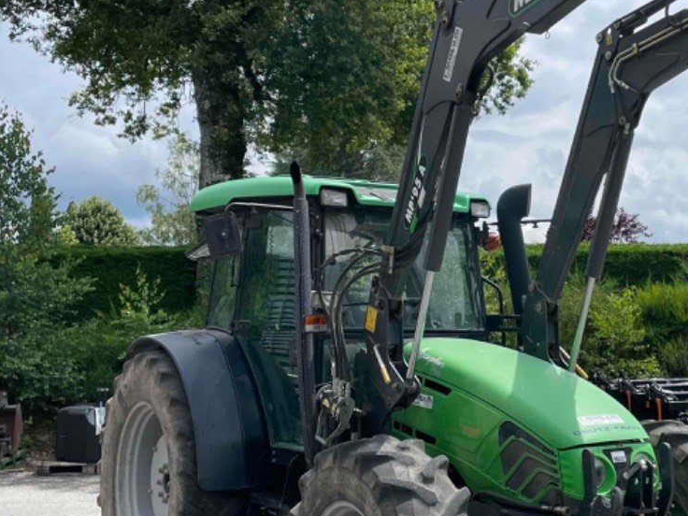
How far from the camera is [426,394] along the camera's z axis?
5.15 meters

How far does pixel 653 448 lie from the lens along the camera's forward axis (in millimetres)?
4973

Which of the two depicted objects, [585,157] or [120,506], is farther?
[120,506]

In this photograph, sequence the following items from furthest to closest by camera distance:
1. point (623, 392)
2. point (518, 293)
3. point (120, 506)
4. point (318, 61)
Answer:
1. point (318, 61)
2. point (623, 392)
3. point (120, 506)
4. point (518, 293)

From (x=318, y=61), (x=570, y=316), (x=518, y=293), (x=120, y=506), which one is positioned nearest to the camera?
(x=518, y=293)

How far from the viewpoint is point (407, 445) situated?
4555 mm

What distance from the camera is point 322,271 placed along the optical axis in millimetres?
5666

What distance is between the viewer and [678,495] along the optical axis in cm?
497

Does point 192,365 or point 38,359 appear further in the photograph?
point 38,359

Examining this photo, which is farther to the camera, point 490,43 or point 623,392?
point 623,392

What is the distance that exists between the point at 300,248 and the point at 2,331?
11.0 meters

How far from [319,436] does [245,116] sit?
15.7 m

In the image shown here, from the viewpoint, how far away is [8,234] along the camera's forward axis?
15.9 metres

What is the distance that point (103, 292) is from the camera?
2009cm

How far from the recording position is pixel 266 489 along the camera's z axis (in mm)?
6138

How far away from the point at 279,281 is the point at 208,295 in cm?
109

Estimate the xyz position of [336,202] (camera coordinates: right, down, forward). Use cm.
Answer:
(-3, -28, 586)

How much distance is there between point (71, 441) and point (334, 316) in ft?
30.8

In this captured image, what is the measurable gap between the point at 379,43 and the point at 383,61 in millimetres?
315

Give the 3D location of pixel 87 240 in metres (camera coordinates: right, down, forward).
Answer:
(-10.07, -0.67, 47.54)

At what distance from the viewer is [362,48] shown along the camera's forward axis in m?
18.8

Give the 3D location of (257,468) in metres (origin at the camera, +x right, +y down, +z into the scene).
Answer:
(-0.44, 1.08, 6.05)

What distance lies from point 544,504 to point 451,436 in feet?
1.91
